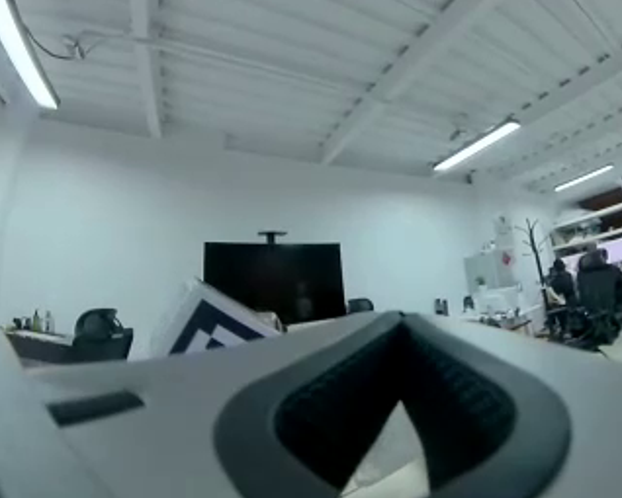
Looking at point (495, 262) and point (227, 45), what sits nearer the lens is point (227, 45).
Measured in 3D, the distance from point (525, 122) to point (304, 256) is 2.8 m.
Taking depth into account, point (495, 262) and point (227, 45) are 3.5 m apart.
